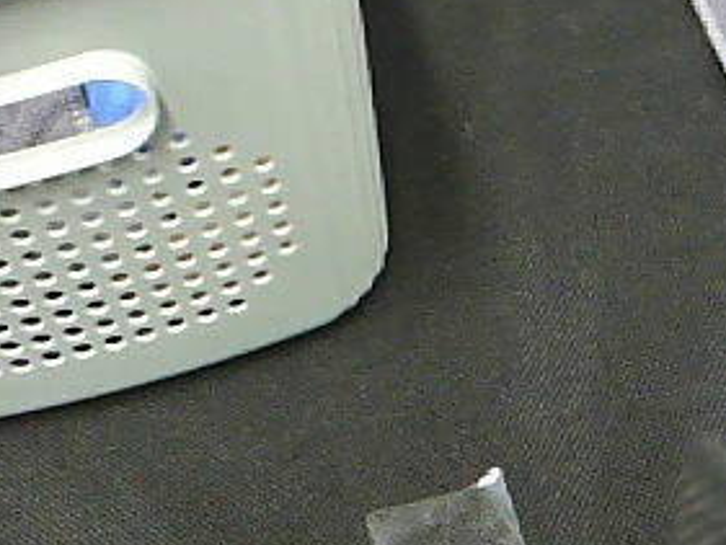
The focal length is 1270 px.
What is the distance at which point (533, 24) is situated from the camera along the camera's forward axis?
52.1 cm

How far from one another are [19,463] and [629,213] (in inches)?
8.99

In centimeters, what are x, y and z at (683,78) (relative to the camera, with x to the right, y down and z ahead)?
(12.3, -7.5, 49.4)

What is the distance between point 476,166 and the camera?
0.480m

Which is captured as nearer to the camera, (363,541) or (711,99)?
(363,541)

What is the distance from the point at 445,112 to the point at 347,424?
14.2cm

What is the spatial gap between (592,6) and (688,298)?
148 millimetres

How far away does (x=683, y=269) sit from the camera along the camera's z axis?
17.39 inches

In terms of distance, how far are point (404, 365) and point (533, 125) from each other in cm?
11.7

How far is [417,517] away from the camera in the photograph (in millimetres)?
398

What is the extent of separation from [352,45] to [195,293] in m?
0.096

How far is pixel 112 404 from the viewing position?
0.435 m

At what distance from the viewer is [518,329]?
43.4cm

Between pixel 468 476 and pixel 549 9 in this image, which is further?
pixel 549 9

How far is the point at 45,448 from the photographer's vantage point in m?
0.428

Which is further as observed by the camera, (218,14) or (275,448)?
(275,448)

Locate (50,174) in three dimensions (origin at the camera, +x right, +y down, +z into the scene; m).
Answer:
(-0.082, -0.026, 0.330)

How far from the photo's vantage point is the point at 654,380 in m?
0.417

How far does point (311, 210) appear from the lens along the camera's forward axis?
0.387 meters

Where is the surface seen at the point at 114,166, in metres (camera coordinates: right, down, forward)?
(-0.067, -0.029, 0.341)

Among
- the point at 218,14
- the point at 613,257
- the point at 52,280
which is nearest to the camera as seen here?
the point at 218,14

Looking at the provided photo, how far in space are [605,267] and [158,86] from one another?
18.9 centimetres

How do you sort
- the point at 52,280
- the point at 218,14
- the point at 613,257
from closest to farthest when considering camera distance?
the point at 218,14
the point at 52,280
the point at 613,257
